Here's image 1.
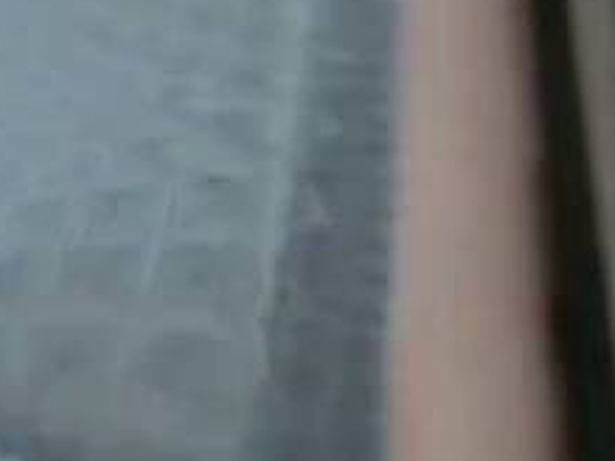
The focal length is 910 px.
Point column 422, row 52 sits 42.6 cm from the camera.
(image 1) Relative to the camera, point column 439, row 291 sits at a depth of 39.9 cm.
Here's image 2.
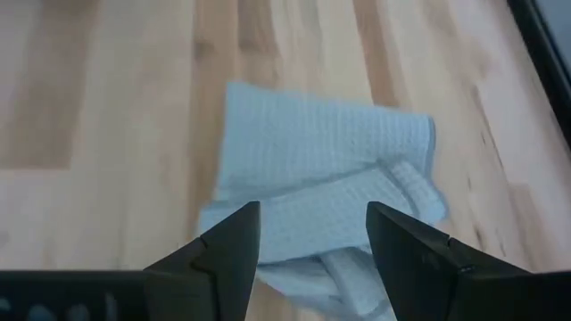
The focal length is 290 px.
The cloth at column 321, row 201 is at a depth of 23.3 cm.
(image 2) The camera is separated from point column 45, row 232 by 20.3 cm.
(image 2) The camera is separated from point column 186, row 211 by 22.5 cm.
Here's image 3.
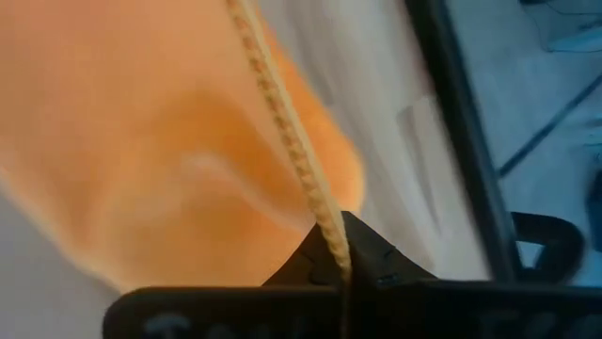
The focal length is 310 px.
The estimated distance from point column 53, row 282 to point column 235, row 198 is 7.9 cm.
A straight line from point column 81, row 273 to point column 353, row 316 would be 11.3 cm long.
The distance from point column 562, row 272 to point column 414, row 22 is 24.0 cm.
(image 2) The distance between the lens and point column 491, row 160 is 29.4 cm.
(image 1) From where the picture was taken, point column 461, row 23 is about 43.8 cm away.
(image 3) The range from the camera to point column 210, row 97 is 14.5 cm.
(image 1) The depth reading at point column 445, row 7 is 43.7 cm.
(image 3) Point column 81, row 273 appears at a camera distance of 12.3 cm.
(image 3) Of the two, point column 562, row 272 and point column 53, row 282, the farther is point column 562, row 272.
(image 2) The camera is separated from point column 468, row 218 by 26.7 cm.
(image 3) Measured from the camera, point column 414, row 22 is 22.2 cm away.
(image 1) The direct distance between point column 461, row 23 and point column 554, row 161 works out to 7.3 cm.
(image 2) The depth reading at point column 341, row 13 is 32.7 cm.
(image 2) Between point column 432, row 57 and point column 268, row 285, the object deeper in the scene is point column 432, row 57.
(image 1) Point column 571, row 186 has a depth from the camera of 42.2 cm.
